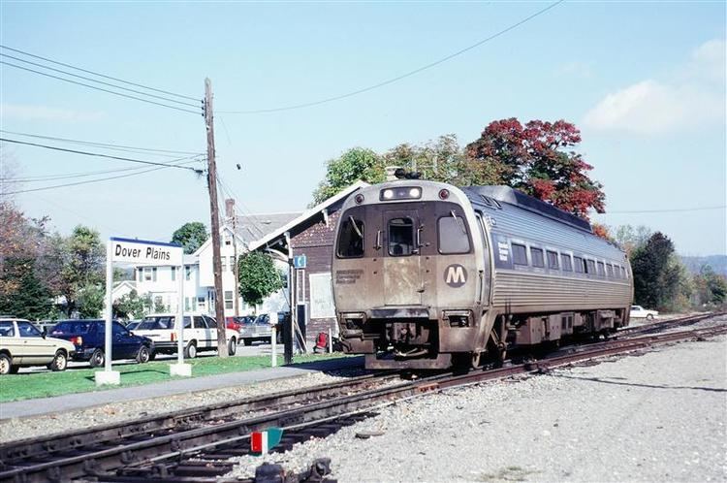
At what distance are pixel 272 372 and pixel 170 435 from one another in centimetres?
919

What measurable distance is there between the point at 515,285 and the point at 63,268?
52.9 metres

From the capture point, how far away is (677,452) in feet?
28.1

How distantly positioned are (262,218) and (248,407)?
64.9m

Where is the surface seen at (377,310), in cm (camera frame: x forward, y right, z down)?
(1498, 25, 124)

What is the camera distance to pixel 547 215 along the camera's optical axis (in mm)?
21938

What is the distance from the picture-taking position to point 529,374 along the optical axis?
16.7 meters

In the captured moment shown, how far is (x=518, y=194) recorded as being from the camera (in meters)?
20.0

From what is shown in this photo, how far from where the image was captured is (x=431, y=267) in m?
14.8

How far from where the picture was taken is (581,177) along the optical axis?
49.6 m

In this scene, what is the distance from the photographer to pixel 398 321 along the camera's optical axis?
15000 mm

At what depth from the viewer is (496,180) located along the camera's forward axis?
156 ft

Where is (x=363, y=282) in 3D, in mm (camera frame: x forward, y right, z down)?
(15211, 9, 749)

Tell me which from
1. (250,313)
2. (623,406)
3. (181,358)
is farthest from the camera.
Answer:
(250,313)

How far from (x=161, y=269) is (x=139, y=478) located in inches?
2692

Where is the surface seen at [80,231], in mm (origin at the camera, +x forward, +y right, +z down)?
(67750, -22882, -824)

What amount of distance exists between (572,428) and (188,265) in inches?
2471

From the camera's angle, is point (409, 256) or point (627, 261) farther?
point (627, 261)

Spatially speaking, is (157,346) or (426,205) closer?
(426,205)

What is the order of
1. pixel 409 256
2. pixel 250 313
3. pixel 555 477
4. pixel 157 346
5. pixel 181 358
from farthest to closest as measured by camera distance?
pixel 250 313 → pixel 157 346 → pixel 181 358 → pixel 409 256 → pixel 555 477

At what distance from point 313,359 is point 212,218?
6737mm

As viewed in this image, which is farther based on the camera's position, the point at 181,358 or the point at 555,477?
the point at 181,358

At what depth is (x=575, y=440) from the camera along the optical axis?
361 inches
